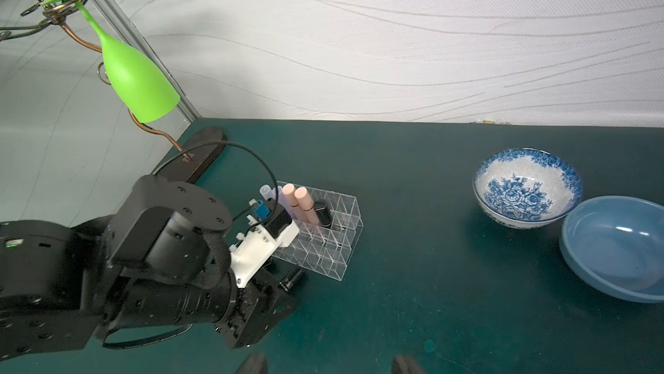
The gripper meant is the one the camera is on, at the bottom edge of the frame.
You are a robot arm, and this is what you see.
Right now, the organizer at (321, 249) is 33 cm from the gripper tips.
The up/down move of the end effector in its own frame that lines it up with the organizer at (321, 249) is 14 cm down.
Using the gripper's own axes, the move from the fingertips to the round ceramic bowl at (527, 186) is 28 cm right, 3 cm down and 29 cm forward.
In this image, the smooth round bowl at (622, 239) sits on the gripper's right.
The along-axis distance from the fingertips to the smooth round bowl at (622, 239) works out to 21 cm.
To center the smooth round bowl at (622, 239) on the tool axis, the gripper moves 36 cm right and 7 cm down.
